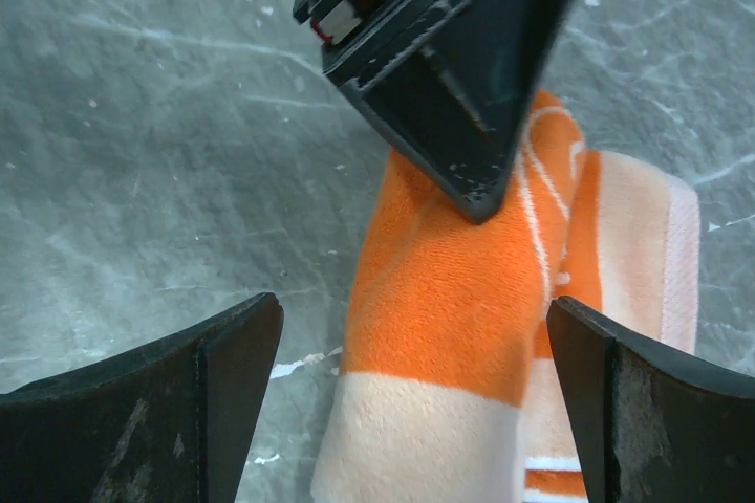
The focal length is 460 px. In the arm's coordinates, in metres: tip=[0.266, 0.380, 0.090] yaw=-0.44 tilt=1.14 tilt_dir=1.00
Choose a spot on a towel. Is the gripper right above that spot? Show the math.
Towel: pixel (449, 432)
Spot straight below the gripper: (402, 312)
Gap right in the image ≈ 0.016 m
Gap up in the image ≈ -0.040 m
Image right, in the arm's axes = (cos(yaw), sin(yaw)) = (cos(-0.44), sin(-0.44)) = (0.905, -0.426)
Image up, in the arm's axes = (-sin(yaw), cos(yaw)) = (0.426, 0.905)
Move = gap right × image right + gap up × image up = 0.016 × (0.905, -0.426) + (-0.040) × (0.426, 0.905) = (-0.003, -0.043) m
Goal = tip + move = (0.266, 0.380) + (-0.003, -0.043) = (0.263, 0.337) m
Distance to move = √((-0.003)² + (-0.043)²) = 0.043 m
Lined up (within 0.02 m)? 0.043 ≥ 0.02, so no
